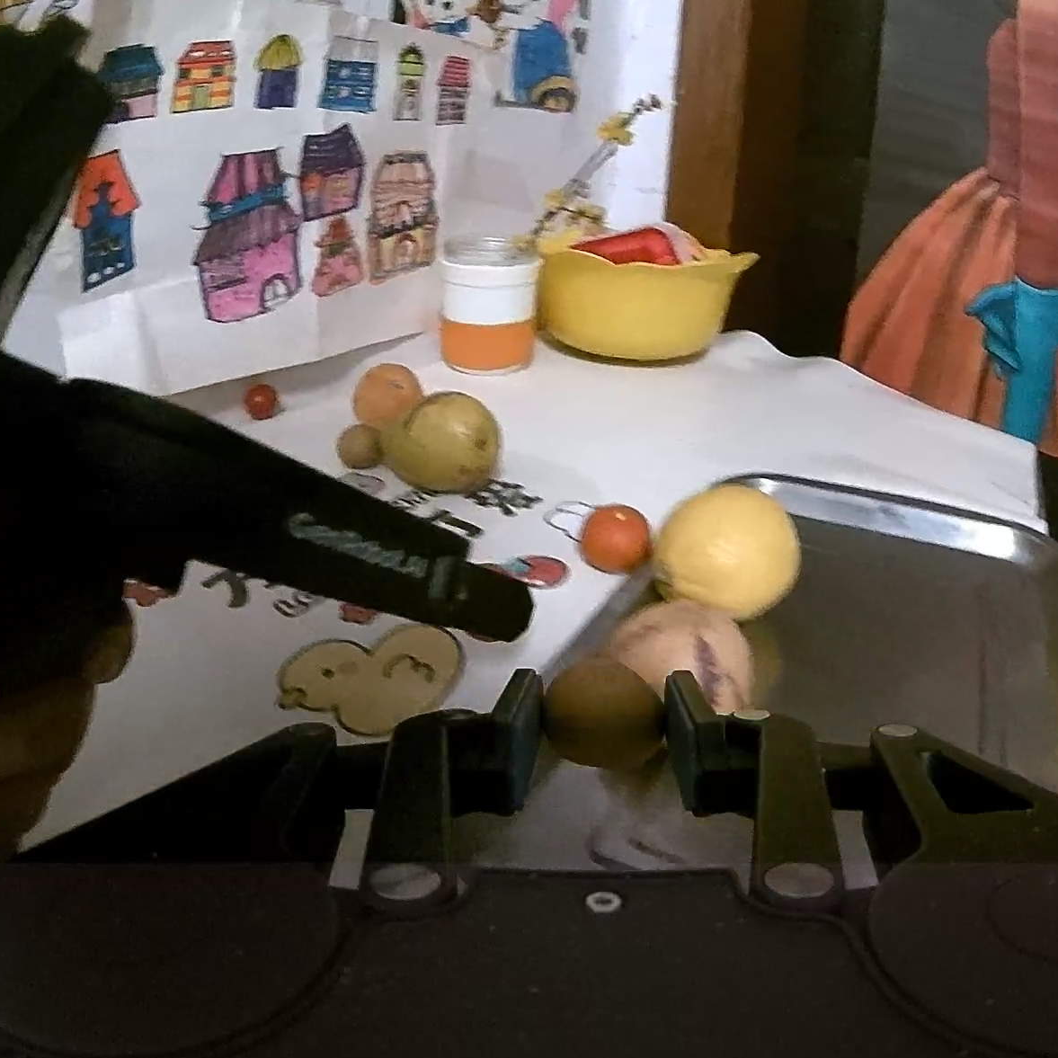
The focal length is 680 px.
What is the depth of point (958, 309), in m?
0.747
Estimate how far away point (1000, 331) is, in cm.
72.9
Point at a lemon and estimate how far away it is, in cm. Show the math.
Pixel: (728, 549)
Opposite edges: (662, 528), (798, 571)
Size in the image = √((798 - 662)² + (571 - 528)²) = 143 px
True size ≈ 5.6 cm
Depth = focal length × true size / size in the image = 680 × 5.6 / 143 = 26.6 cm
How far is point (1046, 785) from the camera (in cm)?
18.2
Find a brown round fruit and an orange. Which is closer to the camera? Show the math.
Brown round fruit: at (603, 715), depth ≈ 13.4 cm
Orange: at (618, 533), depth ≈ 29.4 cm
Comparison: 13.4 < 29.4
Answer: brown round fruit
